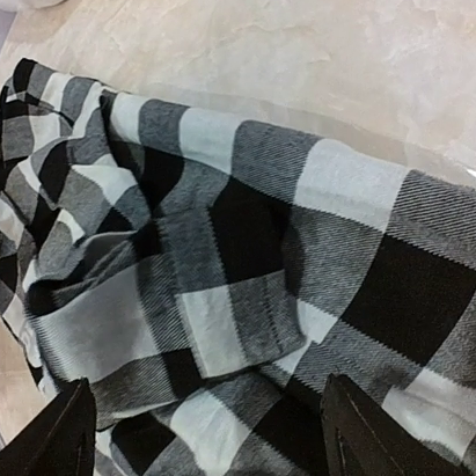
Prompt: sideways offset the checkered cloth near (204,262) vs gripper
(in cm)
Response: left by 0.1cm

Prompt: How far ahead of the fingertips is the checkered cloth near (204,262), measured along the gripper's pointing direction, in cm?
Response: about 5.5cm

